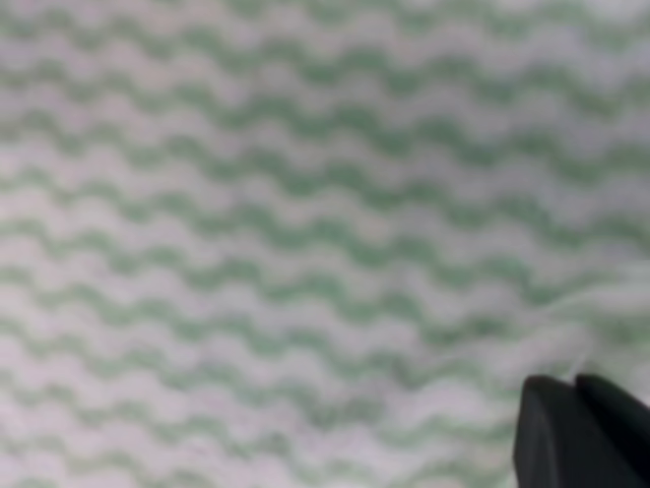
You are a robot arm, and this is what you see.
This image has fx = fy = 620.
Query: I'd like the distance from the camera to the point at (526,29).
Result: Close to 0.157 m.
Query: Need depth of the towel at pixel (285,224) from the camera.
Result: It's 0.167 m away.
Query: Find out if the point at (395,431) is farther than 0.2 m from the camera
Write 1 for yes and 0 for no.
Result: 0
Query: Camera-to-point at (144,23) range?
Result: Roughly 0.173 m from the viewpoint.
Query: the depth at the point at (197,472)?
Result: I'd say 0.172 m.
